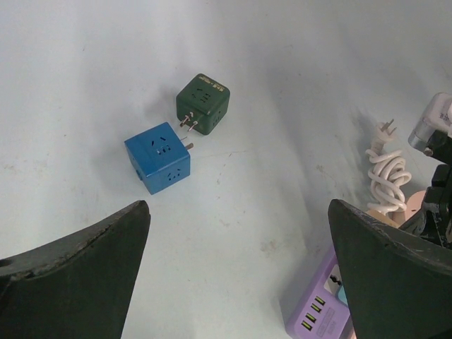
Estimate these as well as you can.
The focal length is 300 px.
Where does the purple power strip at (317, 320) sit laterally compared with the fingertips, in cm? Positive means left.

-8.4

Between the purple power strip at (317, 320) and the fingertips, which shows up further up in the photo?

the fingertips

